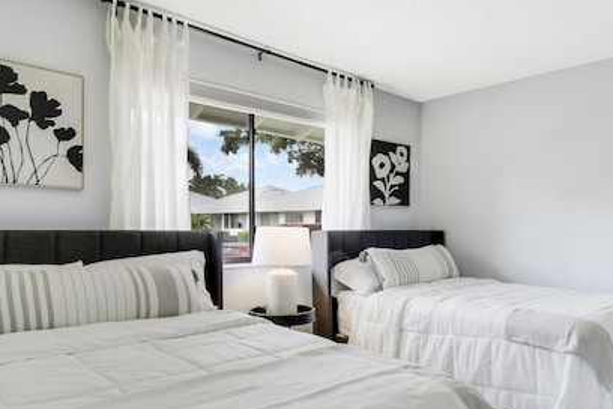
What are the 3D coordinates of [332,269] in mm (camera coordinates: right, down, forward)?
(222, 518, 3438)

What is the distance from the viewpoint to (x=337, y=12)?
266 cm

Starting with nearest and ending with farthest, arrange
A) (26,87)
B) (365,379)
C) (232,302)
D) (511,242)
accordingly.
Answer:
(365,379)
(26,87)
(232,302)
(511,242)

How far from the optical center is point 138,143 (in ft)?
8.95

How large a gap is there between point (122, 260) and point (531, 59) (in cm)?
313

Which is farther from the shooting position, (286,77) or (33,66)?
(286,77)

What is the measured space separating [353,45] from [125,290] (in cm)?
219

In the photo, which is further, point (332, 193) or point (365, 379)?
point (332, 193)

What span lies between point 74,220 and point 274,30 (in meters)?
1.67

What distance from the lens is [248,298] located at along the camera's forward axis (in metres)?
3.21

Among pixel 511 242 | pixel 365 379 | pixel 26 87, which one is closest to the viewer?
pixel 365 379

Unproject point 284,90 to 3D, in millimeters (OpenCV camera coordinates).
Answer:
(-152, -892, 3544)

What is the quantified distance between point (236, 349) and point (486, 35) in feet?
8.27

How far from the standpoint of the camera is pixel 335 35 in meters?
3.00

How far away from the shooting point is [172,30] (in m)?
2.87

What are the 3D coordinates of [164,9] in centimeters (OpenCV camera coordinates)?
(-83, -116, 280)

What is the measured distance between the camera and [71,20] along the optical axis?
263 cm

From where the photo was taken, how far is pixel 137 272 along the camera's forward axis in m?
2.20

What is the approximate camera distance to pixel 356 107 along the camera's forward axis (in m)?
3.87

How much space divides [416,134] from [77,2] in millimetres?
3105

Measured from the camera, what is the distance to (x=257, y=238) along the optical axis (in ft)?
9.99

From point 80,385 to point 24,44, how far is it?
1954mm

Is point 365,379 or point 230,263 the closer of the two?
point 365,379
